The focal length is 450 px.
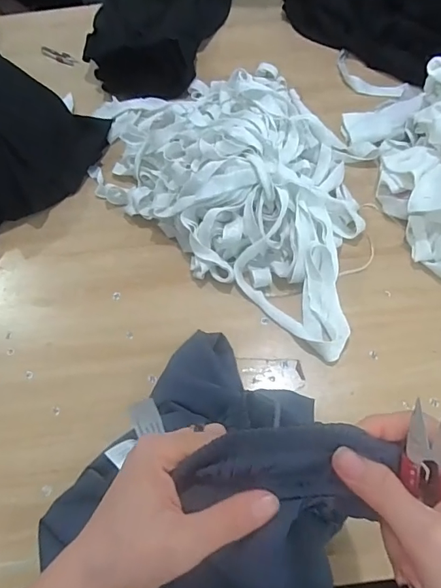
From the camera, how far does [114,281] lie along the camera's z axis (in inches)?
24.94

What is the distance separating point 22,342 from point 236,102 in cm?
46.7

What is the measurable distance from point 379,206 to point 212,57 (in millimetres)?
491

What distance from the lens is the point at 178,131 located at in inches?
27.03

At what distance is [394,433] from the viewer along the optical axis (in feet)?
0.82

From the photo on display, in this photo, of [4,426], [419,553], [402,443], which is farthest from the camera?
[4,426]

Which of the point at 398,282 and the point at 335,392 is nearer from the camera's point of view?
the point at 335,392

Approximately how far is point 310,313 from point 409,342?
122 millimetres

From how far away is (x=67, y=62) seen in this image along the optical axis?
913mm

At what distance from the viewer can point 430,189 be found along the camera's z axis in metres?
0.58

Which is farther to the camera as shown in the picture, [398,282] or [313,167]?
[313,167]

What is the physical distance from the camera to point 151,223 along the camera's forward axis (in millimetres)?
673

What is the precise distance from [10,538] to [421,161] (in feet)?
2.16

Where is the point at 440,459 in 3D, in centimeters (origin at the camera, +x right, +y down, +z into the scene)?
(11.2, 8.4, 23.9)

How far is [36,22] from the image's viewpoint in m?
0.98

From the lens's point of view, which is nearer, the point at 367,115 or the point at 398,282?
the point at 398,282

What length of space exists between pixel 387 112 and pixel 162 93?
1.312 feet

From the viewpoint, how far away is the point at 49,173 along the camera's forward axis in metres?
0.70

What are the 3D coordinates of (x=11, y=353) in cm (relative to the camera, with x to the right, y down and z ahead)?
(-26.9, 7.6, 58.4)

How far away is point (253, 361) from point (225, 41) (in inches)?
27.89

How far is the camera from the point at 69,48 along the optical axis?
929 millimetres

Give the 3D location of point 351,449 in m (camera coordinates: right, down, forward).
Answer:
(0.069, 0.082, 0.247)

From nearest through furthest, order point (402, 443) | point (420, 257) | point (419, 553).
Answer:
1. point (419, 553)
2. point (402, 443)
3. point (420, 257)
